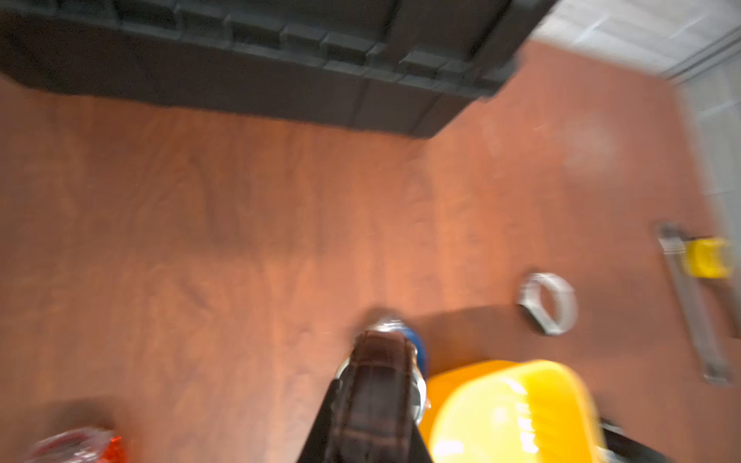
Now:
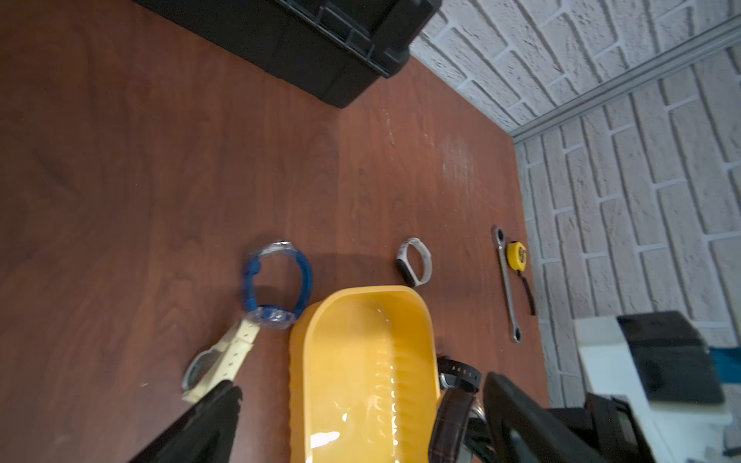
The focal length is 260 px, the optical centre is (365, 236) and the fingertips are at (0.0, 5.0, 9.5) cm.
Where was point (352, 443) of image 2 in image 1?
out of view
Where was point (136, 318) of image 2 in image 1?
[271, 418]
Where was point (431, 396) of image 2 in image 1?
out of view
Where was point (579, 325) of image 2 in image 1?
out of view
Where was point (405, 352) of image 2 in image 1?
[551, 444]
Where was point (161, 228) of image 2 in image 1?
[278, 327]
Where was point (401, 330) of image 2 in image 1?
[544, 416]
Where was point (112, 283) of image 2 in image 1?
[249, 388]
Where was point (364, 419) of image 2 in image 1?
out of view
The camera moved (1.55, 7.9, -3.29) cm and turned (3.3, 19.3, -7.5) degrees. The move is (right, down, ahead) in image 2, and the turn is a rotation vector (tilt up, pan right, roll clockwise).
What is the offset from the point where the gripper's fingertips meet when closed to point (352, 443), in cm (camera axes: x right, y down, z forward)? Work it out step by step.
Match in image 1: out of view, so can't triangulate
Depth by eye ≈ 28.2 cm
Right of the camera ≈ -1.5 cm
Down from the camera ≈ 21.1 cm
From the fingertips = (right, down, depth) - fingertips = (-1.5, 21.1, 28.2) - (0.0, 5.0, 9.5) = (-1.5, 16.1, 18.7) cm
Between the fingers? no
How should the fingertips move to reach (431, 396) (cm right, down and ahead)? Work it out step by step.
Match in image 1: out of view, so can't triangulate
Depth by eye ≈ 30.1 cm
Right of the camera ≈ 7.6 cm
Down from the camera ≈ 17.4 cm
From the fingertips = (right, down, depth) - fingertips = (7.6, 17.4, 30.1) - (0.0, 5.0, 9.5) = (7.6, 12.4, 20.6) cm
Between the fingers? no
